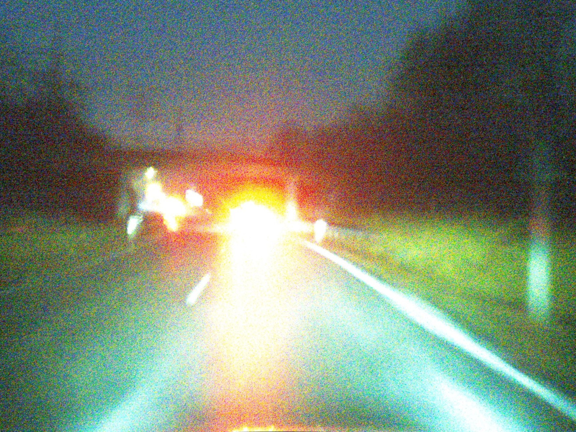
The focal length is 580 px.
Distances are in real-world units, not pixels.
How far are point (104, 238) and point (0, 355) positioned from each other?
77.0 ft

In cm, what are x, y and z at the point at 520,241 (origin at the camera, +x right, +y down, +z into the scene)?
(610, 64, 1536)

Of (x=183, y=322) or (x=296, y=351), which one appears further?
(x=183, y=322)

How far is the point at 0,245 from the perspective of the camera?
61.9ft

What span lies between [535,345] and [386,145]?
95.4ft

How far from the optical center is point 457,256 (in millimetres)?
17607

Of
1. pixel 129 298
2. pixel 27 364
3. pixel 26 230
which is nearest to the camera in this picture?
pixel 27 364

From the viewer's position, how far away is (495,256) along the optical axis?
47.9 ft

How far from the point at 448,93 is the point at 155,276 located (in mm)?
14836

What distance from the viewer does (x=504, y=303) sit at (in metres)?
11.1

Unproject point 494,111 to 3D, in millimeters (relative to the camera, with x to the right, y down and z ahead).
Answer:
(7398, -3589, 20900)

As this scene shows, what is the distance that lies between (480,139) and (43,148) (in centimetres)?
3200

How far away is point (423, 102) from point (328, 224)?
7609 mm

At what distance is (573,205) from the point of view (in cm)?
1603

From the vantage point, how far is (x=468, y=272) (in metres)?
15.4

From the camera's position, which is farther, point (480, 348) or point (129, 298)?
point (129, 298)

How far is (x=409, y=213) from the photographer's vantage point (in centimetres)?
3025

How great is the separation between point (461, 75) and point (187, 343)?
1917cm

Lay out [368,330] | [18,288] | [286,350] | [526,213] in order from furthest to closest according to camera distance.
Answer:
[526,213] → [18,288] → [368,330] → [286,350]

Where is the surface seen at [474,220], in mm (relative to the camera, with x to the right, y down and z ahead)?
(6340, 130, 19801)

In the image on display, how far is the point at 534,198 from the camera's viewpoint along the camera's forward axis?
60.8ft

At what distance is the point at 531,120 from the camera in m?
18.8

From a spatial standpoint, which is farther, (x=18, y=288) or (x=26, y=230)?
(x=26, y=230)
